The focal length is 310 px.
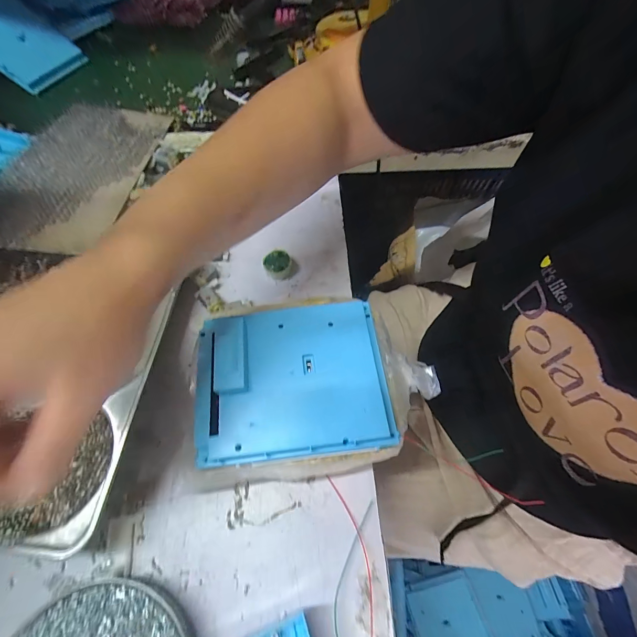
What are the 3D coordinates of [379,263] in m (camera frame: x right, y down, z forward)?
(0.153, -0.139, 0.796)

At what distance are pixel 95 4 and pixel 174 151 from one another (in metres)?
0.456

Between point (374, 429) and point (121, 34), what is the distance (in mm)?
899

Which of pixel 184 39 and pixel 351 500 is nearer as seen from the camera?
pixel 351 500

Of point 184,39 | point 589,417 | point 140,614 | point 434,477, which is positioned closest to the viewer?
point 589,417

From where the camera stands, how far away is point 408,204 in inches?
27.37

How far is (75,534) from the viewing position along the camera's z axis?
224 mm

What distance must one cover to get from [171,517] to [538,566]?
37.6 centimetres

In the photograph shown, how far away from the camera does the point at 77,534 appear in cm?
22.5

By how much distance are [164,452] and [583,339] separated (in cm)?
32.7

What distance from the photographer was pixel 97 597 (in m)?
0.229

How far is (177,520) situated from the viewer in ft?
0.867

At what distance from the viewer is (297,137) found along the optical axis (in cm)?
23.0

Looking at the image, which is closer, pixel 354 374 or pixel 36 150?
pixel 354 374

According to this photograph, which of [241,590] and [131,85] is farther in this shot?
[131,85]

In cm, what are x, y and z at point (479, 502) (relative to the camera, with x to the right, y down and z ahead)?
(16.6, 19.0, 32.5)

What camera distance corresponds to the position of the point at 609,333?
154 mm

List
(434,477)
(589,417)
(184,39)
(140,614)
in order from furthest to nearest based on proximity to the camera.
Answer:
(184,39), (434,477), (140,614), (589,417)

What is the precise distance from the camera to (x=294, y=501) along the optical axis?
274 millimetres

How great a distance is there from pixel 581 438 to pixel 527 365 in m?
0.048

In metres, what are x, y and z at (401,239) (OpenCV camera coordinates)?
(0.192, -0.182, 0.724)

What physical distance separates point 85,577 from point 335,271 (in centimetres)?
35.9

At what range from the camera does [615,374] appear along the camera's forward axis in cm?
15.6
